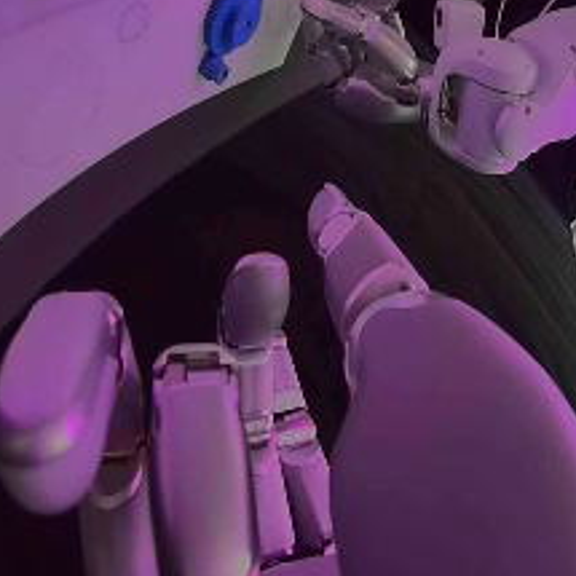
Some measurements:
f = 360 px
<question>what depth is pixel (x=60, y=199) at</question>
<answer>About 24.1 cm.</answer>
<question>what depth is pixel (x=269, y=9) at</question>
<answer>About 32.2 cm.</answer>
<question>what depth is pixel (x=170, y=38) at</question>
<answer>About 23.9 cm.</answer>
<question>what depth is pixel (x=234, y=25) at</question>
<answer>About 26.2 cm.</answer>
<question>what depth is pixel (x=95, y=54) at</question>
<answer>About 18.9 cm.</answer>
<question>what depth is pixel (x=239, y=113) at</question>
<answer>About 44.2 cm.</answer>
